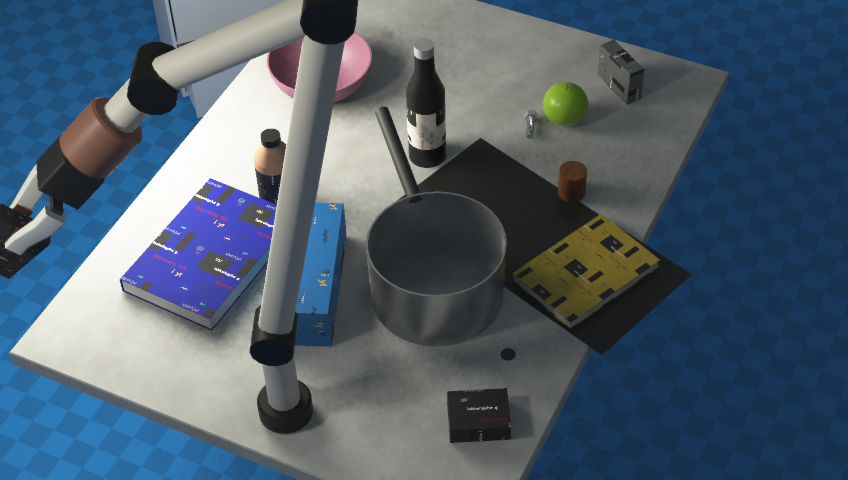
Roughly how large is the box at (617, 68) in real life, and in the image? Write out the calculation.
True size ≈ 9.6 cm
Edge pixels: (600, 51), (641, 92)
Size in pixels = √((641 − 600)² + (92 − 51)²) = 58 px
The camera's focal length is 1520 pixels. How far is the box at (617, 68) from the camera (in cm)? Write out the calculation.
Depth = focal length × true size / size in pixels = 1520 × 9.6 / 58 = 251.6 cm
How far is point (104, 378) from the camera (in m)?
2.157
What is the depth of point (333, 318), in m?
2.193
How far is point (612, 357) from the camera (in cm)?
302.9
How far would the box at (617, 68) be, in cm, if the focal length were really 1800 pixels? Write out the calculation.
Depth = focal length × true size / size in pixels = 1800 × 9.6 / 58 = 297.9 cm
